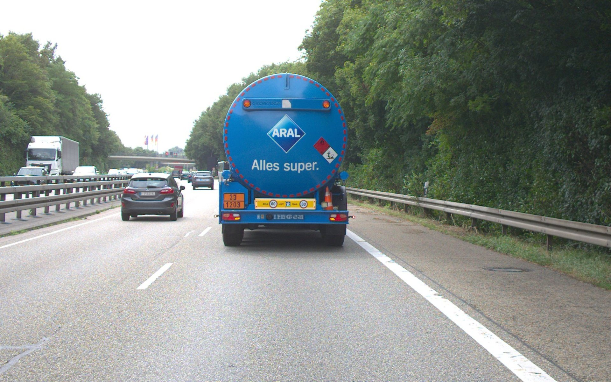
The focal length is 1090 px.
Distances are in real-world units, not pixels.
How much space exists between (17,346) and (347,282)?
21.2 ft

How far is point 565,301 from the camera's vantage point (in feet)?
43.2

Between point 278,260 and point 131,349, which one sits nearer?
point 131,349

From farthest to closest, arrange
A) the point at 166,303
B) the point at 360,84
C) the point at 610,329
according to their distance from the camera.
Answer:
1. the point at 360,84
2. the point at 166,303
3. the point at 610,329

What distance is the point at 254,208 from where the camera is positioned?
19.8 m

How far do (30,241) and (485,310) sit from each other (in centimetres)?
1331

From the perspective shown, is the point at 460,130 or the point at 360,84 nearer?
the point at 460,130

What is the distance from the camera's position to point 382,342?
990 centimetres

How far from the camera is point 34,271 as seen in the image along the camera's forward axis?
1636 centimetres

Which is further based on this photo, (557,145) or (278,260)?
(557,145)

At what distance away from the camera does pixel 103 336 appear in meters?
10.1

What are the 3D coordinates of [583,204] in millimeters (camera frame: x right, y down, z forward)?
(6621, 407, 25769)

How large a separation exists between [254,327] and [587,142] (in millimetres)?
17242

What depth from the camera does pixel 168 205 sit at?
1261 inches

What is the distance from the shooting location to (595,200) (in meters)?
25.1

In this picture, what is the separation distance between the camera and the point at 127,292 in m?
13.6

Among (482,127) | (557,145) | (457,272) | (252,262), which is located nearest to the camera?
(457,272)

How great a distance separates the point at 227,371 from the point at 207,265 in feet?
30.6

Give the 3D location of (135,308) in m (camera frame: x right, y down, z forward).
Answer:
(-1.87, 1.34, 12.11)

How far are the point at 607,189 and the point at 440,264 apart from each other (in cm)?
868

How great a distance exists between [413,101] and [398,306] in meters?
23.4

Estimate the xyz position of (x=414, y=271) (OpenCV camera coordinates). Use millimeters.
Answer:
(1724, 1296, 16943)

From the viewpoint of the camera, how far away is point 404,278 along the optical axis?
1589 centimetres
